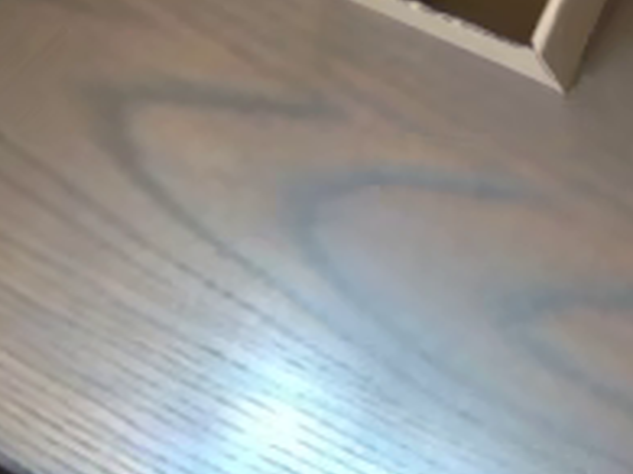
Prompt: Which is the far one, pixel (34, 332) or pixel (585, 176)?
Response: Pixel (34, 332).

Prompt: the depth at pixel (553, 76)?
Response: Approx. 37.2 centimetres.

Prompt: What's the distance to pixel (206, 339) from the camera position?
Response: Approx. 45.9 centimetres.

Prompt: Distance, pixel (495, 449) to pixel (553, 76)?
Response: Approx. 15.2 centimetres.

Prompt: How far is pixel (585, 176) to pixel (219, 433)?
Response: Approx. 18.7 centimetres.

